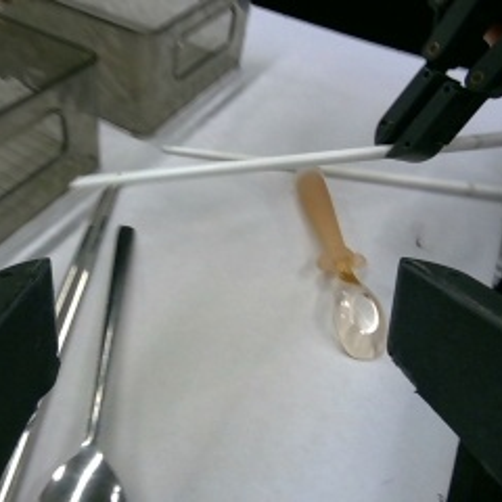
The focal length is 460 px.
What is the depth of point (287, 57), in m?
0.426
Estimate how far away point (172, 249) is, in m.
0.261
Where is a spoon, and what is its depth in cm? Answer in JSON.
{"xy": [362, 327], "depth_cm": 23.6}
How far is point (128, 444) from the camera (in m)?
0.190
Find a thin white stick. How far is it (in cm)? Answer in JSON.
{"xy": [475, 193], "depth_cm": 31.7}
